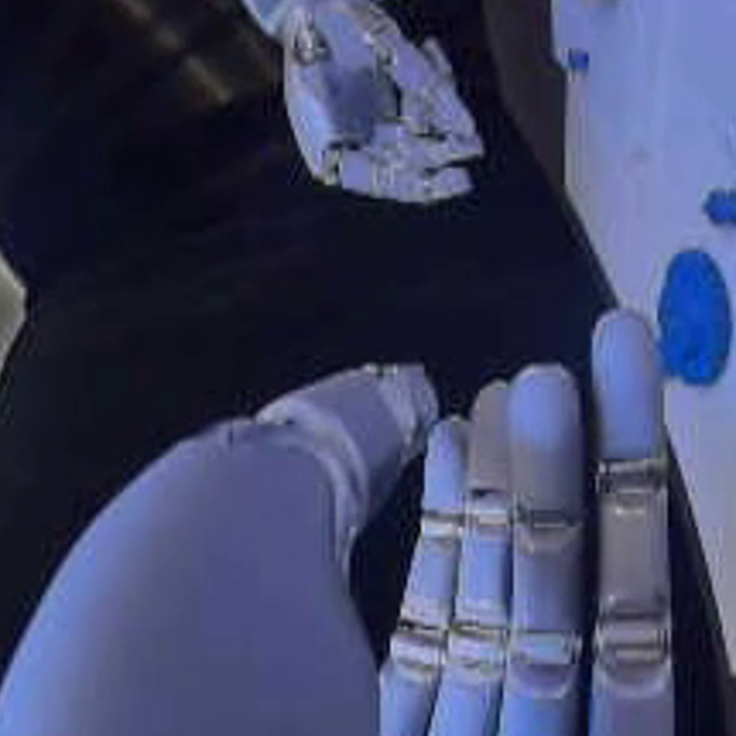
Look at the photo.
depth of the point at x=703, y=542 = 24 cm
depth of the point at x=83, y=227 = 149 cm
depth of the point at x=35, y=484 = 92 cm
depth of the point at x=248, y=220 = 118 cm
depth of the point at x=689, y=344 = 23 cm
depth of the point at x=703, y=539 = 24 cm
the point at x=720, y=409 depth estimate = 22 cm
